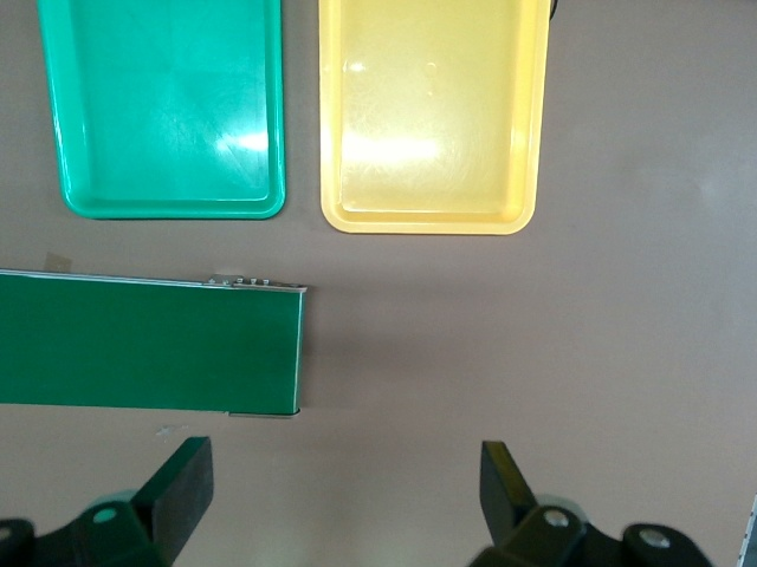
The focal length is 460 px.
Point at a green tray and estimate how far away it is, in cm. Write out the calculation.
Location: (167, 99)
Endpoints: (52, 109), (282, 109)
Apparent size = 282 - 52 = 230 px
True size ~ 25.0 cm
Distance = focal length * true size / apparent size = 460 * 25.0 / 230 = 50.0 cm
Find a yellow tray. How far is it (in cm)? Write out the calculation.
Location: (432, 83)
Endpoints: (321, 116), (541, 116)
Apparent size = 541 - 321 = 220 px
True size ~ 26.6 cm
Distance = focal length * true size / apparent size = 460 * 26.6 / 220 = 55.6 cm
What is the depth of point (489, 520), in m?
0.137
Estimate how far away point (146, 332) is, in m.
0.510
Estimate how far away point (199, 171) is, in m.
0.547
